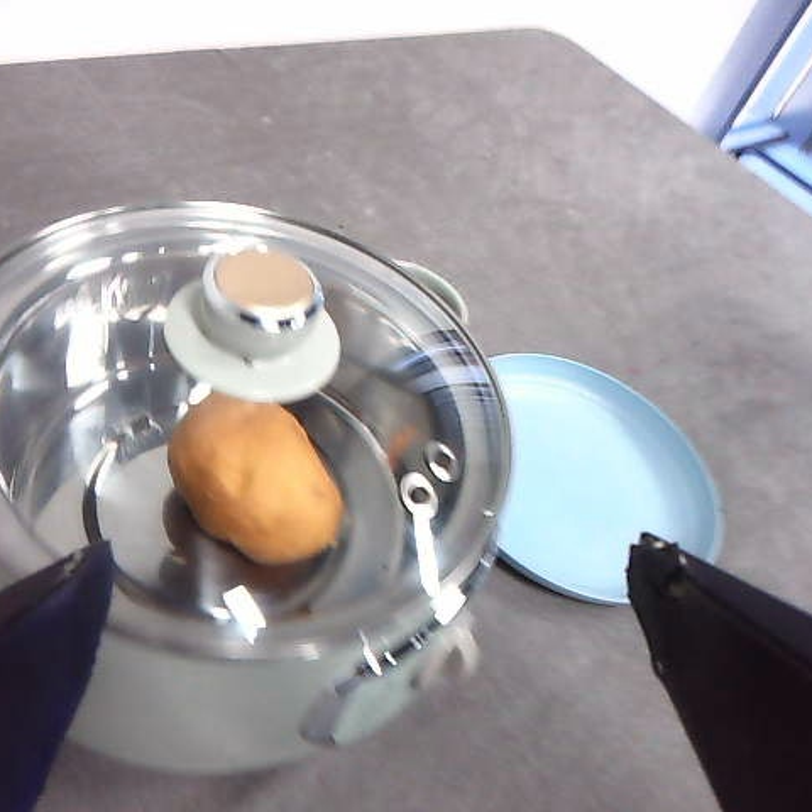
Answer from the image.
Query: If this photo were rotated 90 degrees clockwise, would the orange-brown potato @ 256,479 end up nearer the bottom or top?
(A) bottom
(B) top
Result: B
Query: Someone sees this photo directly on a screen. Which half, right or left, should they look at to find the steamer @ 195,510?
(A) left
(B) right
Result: A
